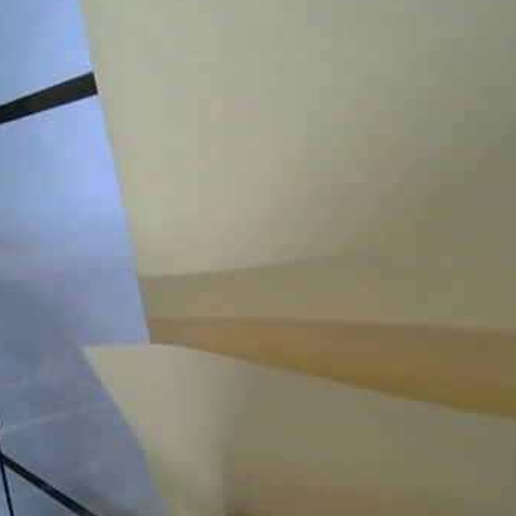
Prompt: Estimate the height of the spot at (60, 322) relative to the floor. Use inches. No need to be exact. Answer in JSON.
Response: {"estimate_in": 0}

